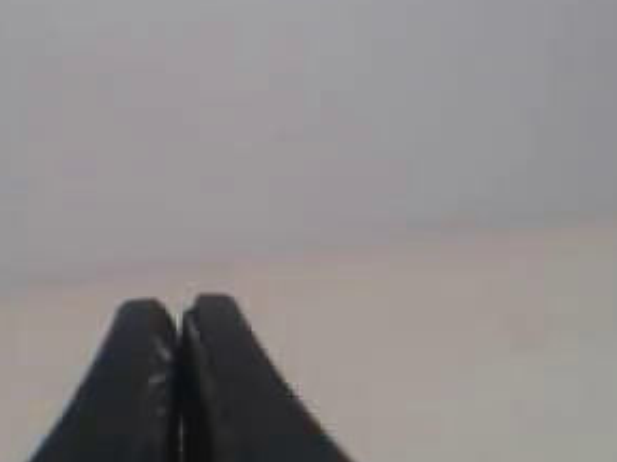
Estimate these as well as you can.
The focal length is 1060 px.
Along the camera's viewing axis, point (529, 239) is 29.1 inches out.
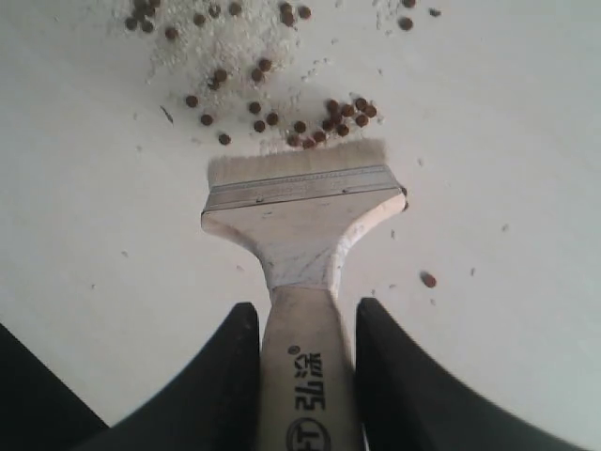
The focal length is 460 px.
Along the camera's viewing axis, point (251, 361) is 3.8 inches out.
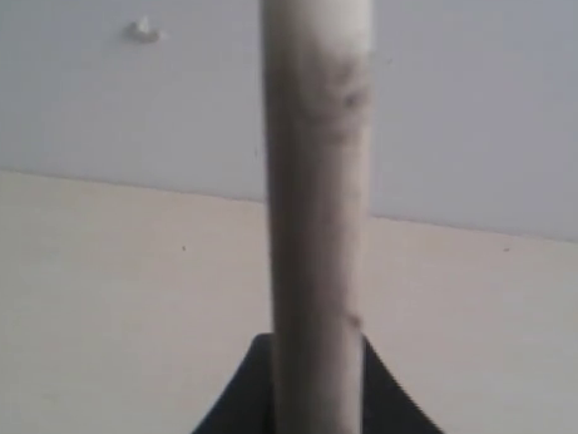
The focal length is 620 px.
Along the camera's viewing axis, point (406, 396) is 3.6 inches out.
